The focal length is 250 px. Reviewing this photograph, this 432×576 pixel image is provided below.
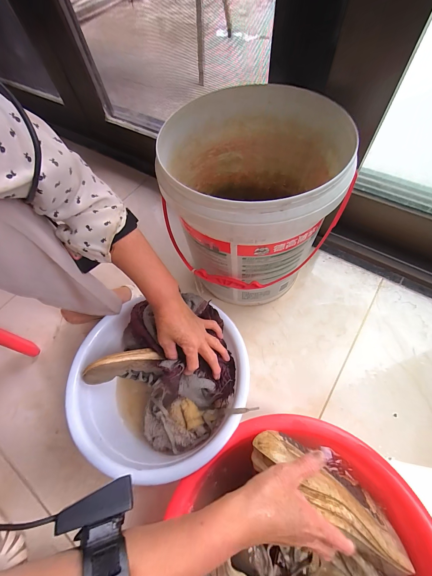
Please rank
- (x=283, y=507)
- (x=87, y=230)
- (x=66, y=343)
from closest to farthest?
(x=283, y=507), (x=87, y=230), (x=66, y=343)

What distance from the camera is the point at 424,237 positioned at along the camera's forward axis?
58.2 cm

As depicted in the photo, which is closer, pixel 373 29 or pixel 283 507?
pixel 283 507

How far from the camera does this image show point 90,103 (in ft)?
2.690

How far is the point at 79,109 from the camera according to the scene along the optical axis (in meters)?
0.875

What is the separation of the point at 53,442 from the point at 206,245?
49.4 cm

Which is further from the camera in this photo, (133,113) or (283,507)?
(133,113)

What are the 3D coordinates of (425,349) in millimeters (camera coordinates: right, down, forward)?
(448, 131, 537)

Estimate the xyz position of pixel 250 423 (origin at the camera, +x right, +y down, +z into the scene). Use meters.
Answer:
(0.054, 0.213, 0.395)

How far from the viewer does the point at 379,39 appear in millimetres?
369

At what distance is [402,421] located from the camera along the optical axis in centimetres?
48.2

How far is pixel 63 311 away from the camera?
0.577 meters

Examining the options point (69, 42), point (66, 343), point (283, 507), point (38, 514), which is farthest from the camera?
point (69, 42)

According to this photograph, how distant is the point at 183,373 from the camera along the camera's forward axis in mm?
429

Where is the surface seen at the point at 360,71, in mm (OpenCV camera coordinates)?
(238, -357, 414)

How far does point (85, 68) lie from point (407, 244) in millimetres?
994

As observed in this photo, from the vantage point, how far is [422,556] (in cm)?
32.9

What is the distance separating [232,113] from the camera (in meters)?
0.489

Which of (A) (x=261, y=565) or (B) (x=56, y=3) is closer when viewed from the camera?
(A) (x=261, y=565)

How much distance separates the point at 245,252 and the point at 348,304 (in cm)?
34.6

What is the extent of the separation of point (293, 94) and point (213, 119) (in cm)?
14.7

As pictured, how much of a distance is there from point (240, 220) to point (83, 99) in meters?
0.856

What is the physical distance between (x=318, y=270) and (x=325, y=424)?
38.6 cm
